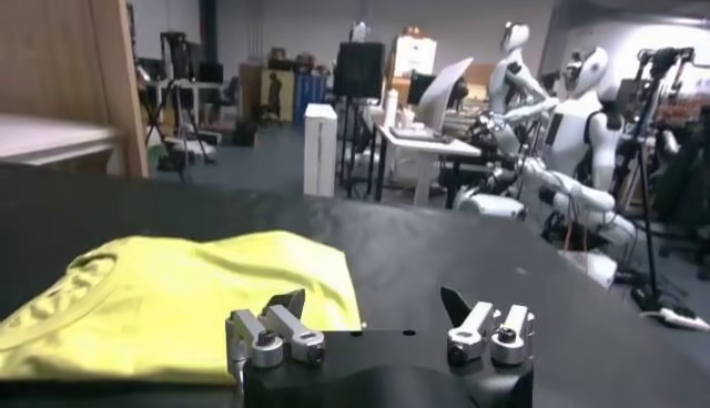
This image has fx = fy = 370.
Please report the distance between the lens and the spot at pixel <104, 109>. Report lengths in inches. 57.2 inches
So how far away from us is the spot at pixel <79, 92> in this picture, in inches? 56.2 inches
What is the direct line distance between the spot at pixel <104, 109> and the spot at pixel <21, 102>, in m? 0.299 meters
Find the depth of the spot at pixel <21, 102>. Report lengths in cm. 141.3 centimeters
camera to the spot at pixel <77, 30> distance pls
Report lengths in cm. 139.4 centimeters
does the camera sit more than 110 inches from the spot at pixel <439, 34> yes
